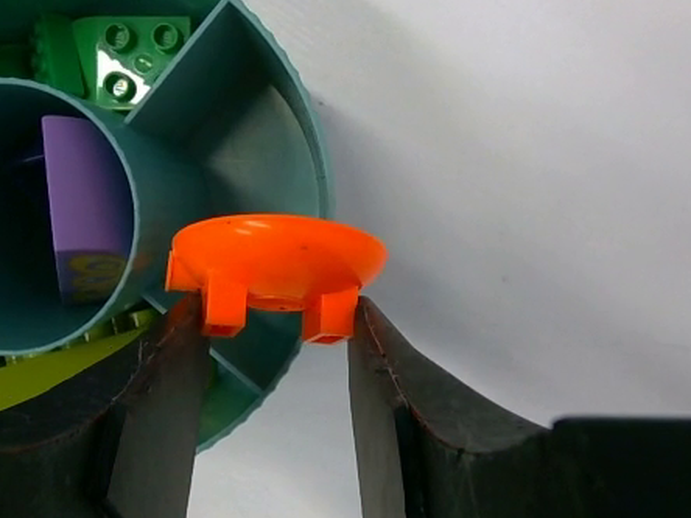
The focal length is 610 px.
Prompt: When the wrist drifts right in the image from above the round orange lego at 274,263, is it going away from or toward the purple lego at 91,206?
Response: away from

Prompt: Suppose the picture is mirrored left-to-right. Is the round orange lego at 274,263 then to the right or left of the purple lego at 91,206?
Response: left

